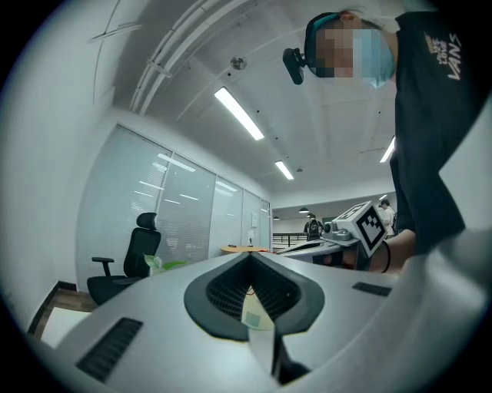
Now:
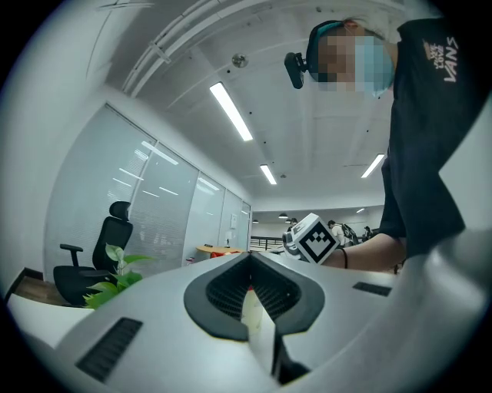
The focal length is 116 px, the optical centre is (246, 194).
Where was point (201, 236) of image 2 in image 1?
[224, 238]
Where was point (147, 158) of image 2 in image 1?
[165, 169]
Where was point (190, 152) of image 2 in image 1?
[205, 158]
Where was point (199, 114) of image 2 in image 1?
[208, 121]
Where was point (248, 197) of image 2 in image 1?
[266, 195]
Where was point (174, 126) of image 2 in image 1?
[187, 135]
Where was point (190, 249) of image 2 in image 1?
[215, 251]
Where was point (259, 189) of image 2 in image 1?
[277, 186]
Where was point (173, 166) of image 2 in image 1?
[191, 173]
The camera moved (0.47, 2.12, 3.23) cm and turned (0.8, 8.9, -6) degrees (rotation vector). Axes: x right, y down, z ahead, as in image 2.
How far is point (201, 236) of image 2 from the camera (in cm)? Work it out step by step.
In image 1: (224, 238)
Lens distortion: small
Without the rotation = (224, 238) rotated by (-0.8, -8.9, 6) degrees = (200, 238)
Parallax in y = 238 − 236 = 2 px, too small to triangulate
Estimated depth ≈ 240.0 cm
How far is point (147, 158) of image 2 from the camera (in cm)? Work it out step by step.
In image 1: (165, 169)
Lens distortion: too large to triangulate
Estimated depth ≈ 148.4 cm
